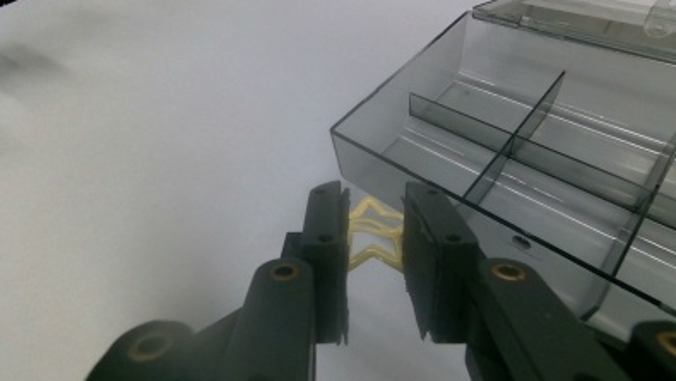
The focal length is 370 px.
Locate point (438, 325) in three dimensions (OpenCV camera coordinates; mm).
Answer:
(21, 28, 77)

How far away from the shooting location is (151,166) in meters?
0.235

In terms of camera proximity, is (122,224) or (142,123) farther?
(142,123)

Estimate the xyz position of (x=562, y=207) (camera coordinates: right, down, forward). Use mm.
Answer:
(105, 8, 172)

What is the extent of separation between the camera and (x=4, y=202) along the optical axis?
0.234 metres

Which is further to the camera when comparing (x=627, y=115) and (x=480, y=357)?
(x=627, y=115)

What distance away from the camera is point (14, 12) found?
424 mm

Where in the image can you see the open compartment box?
(423,166)

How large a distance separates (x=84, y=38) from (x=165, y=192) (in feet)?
0.821

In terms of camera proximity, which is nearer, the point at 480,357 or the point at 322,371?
the point at 480,357

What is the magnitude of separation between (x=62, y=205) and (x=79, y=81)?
143 mm

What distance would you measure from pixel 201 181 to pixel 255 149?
0.038m

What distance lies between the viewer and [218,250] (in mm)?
190

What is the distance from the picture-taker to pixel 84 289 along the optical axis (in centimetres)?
18.7

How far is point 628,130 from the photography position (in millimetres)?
195

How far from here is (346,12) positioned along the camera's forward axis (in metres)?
0.318

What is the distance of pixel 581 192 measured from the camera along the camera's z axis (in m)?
0.174

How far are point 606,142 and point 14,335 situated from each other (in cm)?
31.1
